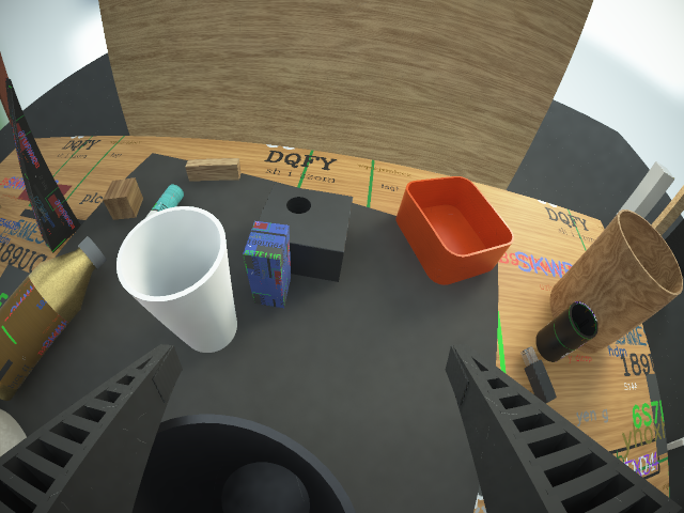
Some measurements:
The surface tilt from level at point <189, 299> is 85°.
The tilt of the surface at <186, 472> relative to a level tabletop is 85°.
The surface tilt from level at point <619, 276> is 90°.
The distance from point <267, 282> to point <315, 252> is 1.8 inches.
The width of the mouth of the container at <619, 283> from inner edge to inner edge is 3.7 inches.
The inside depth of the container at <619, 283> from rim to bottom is 4.5 inches.
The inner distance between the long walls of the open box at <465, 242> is 3.3 inches.
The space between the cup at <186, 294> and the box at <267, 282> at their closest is 0.5 inches.
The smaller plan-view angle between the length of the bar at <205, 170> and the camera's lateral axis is 4°.
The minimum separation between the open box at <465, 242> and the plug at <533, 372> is 3.5 inches.
